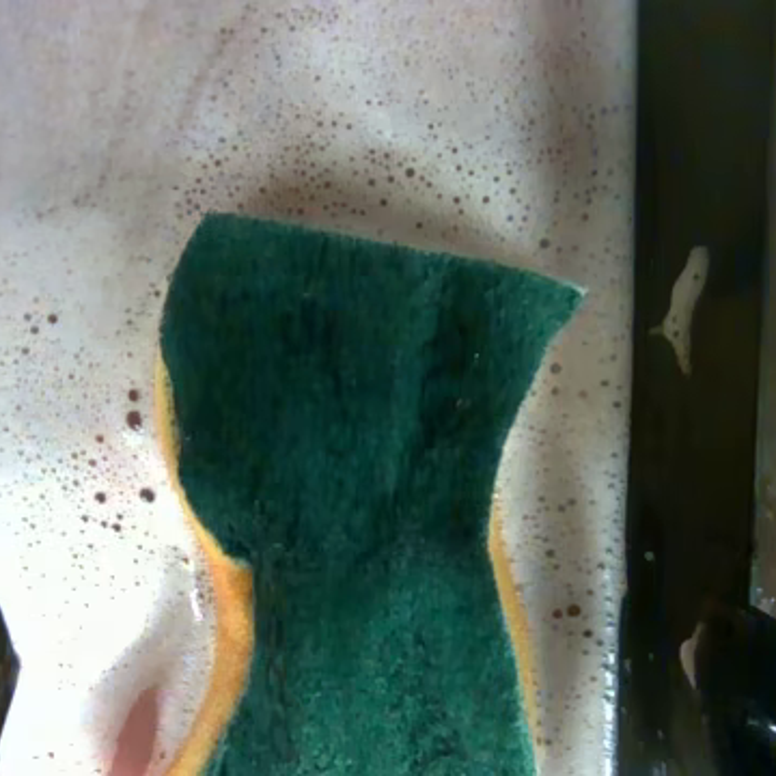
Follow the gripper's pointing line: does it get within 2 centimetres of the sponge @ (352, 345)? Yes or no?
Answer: no
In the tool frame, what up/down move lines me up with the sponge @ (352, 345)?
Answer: up 3.0 centimetres
